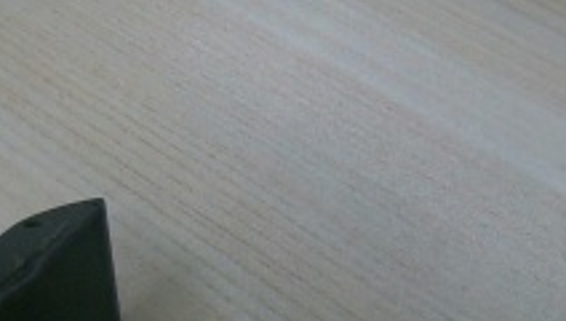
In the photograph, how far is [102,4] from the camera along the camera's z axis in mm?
136

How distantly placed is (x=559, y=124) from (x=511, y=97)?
0.011 m

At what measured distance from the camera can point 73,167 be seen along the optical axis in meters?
0.116

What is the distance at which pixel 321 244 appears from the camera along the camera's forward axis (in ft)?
0.339

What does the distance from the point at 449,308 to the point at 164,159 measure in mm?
60

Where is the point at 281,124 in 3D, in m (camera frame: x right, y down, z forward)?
(0.000, -0.007, 0.116)

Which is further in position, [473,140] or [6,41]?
[6,41]

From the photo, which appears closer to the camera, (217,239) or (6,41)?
(217,239)

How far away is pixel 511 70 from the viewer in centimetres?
11.8

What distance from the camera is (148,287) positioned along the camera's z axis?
4.04 inches

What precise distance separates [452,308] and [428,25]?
0.063m

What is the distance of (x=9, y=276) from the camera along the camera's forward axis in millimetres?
64

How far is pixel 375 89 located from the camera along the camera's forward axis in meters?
0.118

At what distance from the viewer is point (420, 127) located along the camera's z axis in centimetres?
11.3

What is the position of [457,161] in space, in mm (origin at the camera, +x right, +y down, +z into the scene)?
(34, 0, 109)

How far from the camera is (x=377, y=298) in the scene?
0.320 ft

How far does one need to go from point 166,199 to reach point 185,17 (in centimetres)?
4.4

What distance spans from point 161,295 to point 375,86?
0.190 ft

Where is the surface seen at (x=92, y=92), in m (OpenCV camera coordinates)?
(-0.039, -0.014, 0.124)

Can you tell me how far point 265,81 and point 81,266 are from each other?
0.059 m
